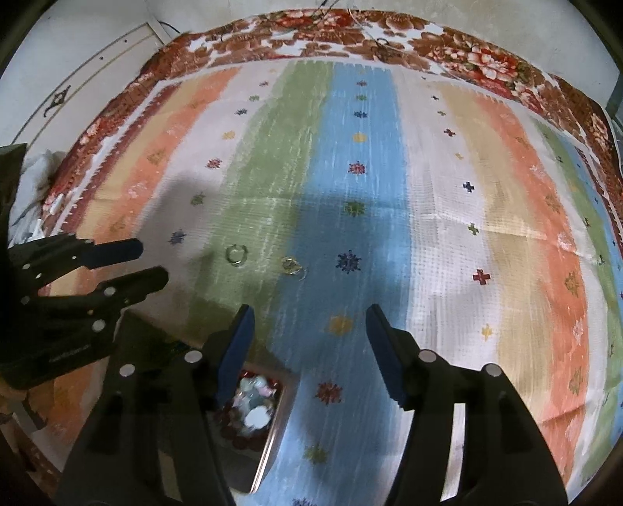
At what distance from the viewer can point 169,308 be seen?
20.7 centimetres

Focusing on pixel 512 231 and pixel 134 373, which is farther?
pixel 512 231

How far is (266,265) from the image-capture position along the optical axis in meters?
0.222

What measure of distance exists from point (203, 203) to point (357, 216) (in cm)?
17.8

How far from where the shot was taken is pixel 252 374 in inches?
6.61

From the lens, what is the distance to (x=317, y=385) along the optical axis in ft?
0.569

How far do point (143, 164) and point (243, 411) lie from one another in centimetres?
39.6

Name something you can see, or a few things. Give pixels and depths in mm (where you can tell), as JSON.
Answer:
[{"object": "ring", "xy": [236, 255]}, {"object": "box", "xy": [253, 409], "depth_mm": 156}]

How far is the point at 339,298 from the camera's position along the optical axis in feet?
0.669

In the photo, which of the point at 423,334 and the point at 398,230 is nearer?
the point at 423,334

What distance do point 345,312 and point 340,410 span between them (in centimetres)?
8.5

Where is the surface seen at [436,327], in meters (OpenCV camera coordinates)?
(0.110, 0.067, 0.183)

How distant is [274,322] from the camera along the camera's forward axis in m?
0.199

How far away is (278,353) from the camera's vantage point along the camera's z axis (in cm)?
18.7

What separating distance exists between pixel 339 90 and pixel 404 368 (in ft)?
1.387

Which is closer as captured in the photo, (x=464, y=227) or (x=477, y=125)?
(x=464, y=227)

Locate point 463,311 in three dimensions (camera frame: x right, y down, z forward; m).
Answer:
(0.141, 0.056, 0.186)

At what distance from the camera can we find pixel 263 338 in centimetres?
19.4
